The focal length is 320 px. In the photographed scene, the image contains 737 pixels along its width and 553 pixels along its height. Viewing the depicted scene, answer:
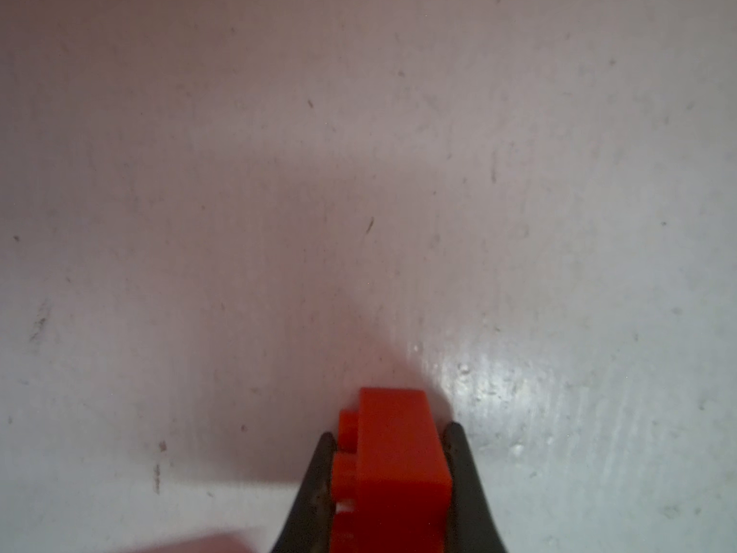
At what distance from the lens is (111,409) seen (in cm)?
9.3

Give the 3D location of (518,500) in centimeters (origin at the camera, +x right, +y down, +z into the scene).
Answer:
(4.6, 6.4, 10.3)

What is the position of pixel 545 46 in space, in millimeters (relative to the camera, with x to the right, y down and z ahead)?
(41, -50, 75)

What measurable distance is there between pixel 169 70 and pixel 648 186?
12.0 cm

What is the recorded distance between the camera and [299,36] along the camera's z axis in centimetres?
7.4

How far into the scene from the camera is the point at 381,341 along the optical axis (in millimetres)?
91

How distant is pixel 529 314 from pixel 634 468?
58 mm

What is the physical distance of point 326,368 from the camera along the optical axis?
0.092 meters

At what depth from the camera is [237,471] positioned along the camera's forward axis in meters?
0.099

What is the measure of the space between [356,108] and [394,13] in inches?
0.82

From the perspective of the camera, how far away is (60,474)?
9.7 centimetres

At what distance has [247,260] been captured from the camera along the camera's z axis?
8.5 cm

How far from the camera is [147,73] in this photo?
7.5 centimetres

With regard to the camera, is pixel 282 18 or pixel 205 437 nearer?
pixel 282 18

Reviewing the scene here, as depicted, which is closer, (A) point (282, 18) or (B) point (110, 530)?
(A) point (282, 18)

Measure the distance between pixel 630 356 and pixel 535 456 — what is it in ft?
0.124

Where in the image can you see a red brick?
[396, 453]

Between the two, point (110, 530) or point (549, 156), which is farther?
point (110, 530)
